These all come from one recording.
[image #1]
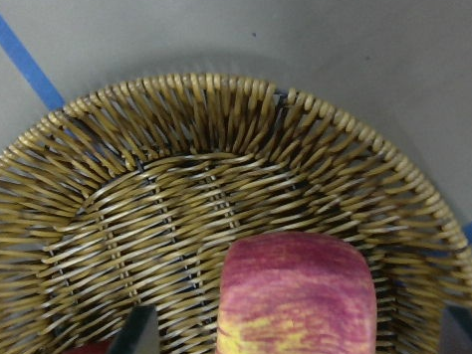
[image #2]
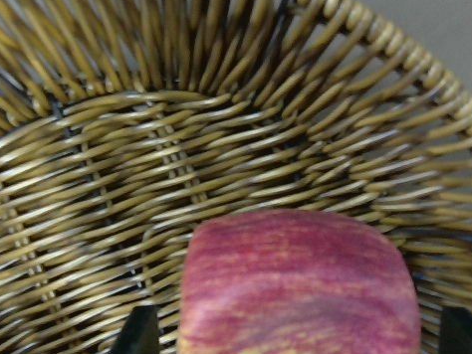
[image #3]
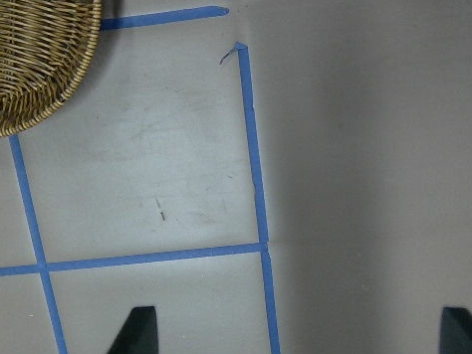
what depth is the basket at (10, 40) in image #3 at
43.7 cm

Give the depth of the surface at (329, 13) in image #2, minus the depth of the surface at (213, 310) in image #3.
-37.8 cm

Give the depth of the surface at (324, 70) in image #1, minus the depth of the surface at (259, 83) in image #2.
6.5 cm

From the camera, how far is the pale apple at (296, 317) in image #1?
16.2 cm

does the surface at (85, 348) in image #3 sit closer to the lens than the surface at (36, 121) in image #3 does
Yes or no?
no

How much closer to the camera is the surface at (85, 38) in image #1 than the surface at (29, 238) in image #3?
27.0 cm

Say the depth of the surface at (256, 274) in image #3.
48.7 cm

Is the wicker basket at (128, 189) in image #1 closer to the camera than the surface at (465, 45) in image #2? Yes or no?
no

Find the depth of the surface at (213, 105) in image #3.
44.6 cm

